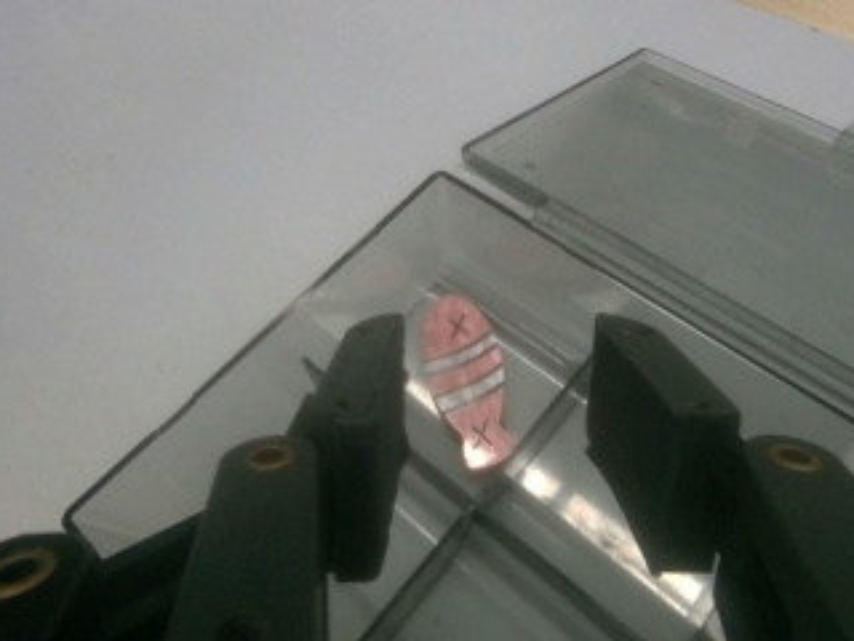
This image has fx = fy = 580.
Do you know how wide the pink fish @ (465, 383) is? 2.3 centimeters
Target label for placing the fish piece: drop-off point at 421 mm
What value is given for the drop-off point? 421 mm
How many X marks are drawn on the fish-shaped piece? There are two X marks on it.
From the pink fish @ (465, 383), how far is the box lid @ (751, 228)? 11.2 centimeters
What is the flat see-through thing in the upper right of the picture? It is the open lid of the clear plastic box.
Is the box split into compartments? Yes, it is.
